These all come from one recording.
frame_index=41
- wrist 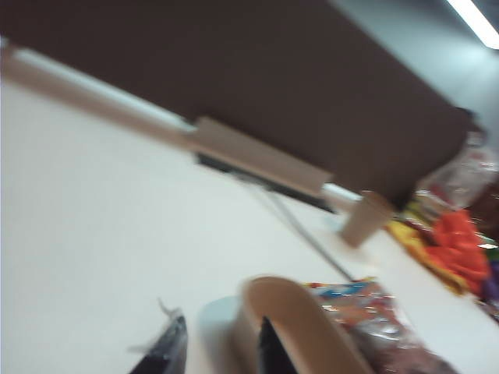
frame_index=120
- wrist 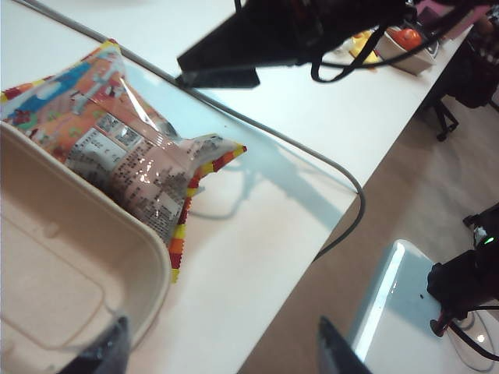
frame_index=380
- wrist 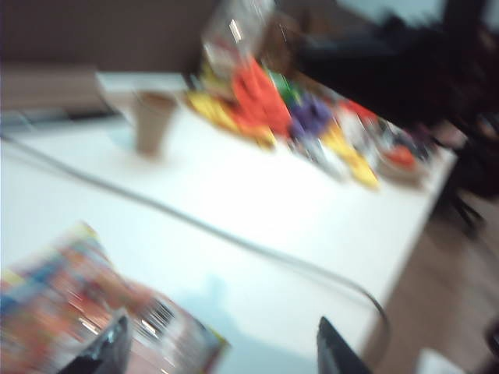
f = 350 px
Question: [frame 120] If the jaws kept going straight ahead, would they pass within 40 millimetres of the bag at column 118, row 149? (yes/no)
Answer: no

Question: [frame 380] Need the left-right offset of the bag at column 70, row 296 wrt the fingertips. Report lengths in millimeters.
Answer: left by 124 millimetres

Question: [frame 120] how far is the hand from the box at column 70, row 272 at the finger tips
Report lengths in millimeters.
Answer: 195 millimetres

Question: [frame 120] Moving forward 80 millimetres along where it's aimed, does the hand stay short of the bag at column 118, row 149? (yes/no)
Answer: yes

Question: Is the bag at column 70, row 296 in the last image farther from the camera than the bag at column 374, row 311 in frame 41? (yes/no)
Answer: no

